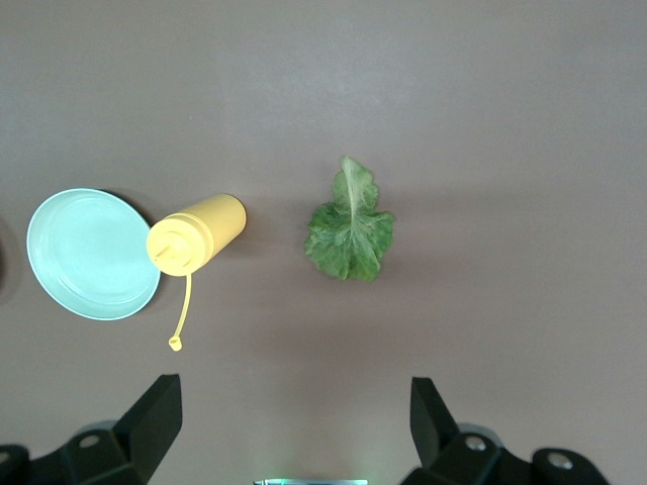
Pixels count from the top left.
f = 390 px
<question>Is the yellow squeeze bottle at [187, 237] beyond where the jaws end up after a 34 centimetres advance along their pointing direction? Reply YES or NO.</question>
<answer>NO.</answer>
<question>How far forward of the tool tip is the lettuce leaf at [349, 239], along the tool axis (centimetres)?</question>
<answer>37.8</answer>
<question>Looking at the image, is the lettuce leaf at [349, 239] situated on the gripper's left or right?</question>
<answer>right</answer>
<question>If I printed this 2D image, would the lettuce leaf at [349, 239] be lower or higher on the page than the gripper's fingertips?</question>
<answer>Higher.</answer>
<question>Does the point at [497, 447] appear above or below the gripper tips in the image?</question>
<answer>Below.</answer>
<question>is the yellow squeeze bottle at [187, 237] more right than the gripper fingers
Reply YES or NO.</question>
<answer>NO.</answer>
